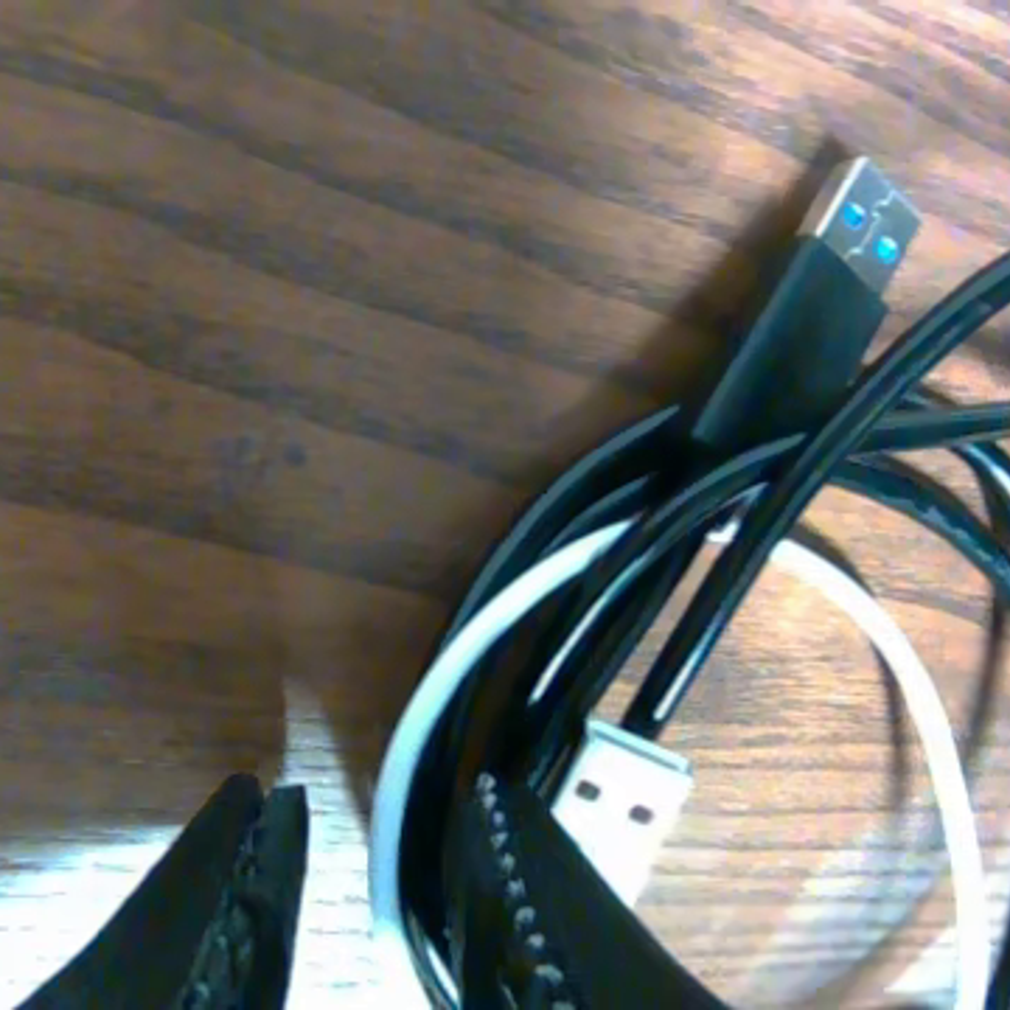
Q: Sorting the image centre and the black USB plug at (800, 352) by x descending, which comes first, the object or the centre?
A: The object.
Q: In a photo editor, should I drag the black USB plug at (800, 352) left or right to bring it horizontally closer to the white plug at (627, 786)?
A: Left.
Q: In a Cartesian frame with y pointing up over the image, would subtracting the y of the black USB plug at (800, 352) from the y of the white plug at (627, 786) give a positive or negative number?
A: Negative.
